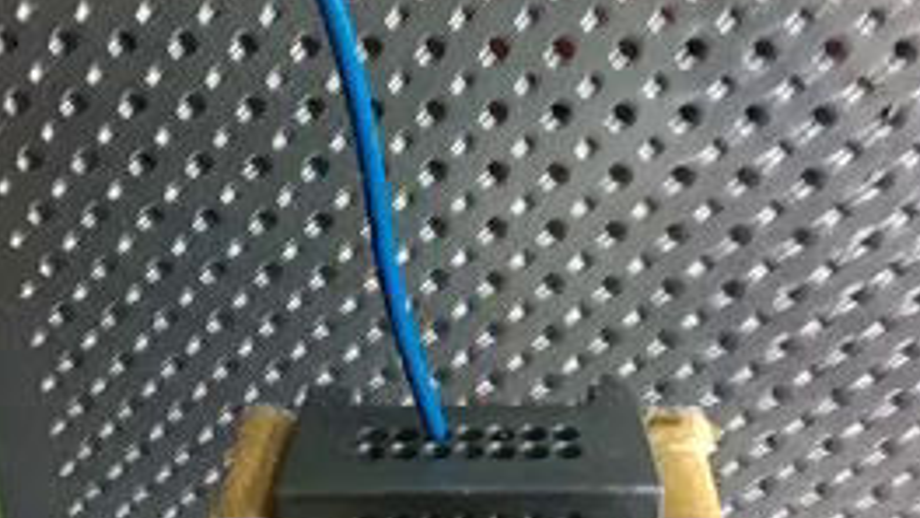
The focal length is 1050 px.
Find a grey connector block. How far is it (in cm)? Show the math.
Location: (519, 491)
Edges: (277, 480), (654, 470)
Size in pixels = √((654 − 277)² + (480 − 470)²) = 377 px
Actual size ≈ 4.0 cm
Depth = focal length × actual size / size in pixels = 1050 × 4.0 / 377 = 11.1 cm
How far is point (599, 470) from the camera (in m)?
0.11
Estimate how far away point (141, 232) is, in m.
0.37
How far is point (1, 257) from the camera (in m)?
0.38
